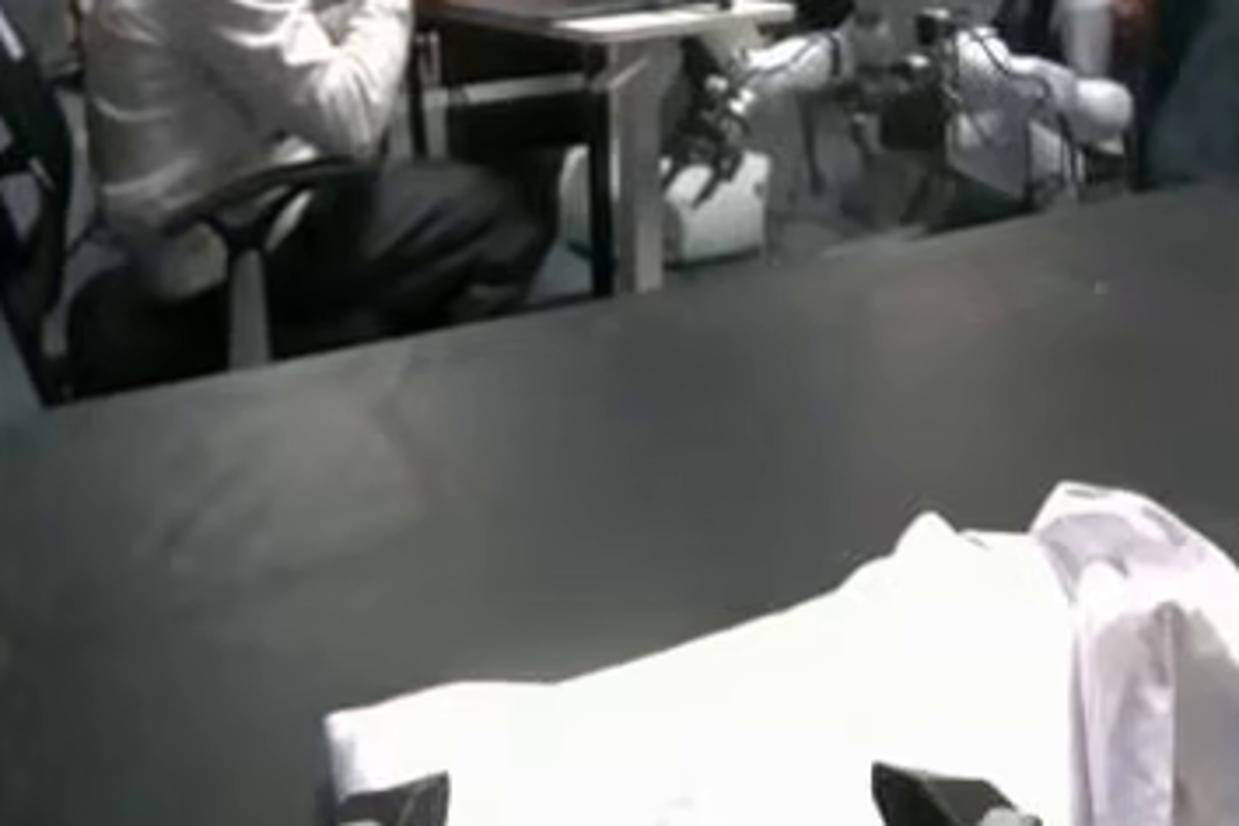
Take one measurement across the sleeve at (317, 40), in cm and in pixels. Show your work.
True size ≈ 24.2 cm
Edges: (203, 12), (403, 62)
Size in the image = √((403 − 203)² + (62 − 12)²) = 206 px
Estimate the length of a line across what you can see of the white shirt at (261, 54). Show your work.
True size ≈ 39.8 cm
Edges: (89, 54), (407, 54)
Size in the image = 407 − 89 = 318 px
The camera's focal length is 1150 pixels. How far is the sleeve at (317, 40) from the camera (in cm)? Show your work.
Depth = focal length × true size / size in the image = 1150 × 24.2 / 206 = 135.1 cm
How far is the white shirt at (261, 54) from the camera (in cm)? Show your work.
Depth = focal length × true size / size in the image = 1150 × 39.8 / 318 = 143.9 cm
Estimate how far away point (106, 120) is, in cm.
147.5
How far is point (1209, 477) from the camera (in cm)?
48.6
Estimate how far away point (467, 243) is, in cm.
167.2
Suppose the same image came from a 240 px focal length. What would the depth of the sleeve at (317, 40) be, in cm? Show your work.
Depth = focal length × true size / size in the image = 240 × 24.2 / 206 = 28.2 cm
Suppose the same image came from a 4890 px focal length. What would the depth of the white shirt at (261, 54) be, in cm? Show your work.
Depth = focal length × true size / size in the image = 4890 × 39.8 / 318 = 612.0 cm
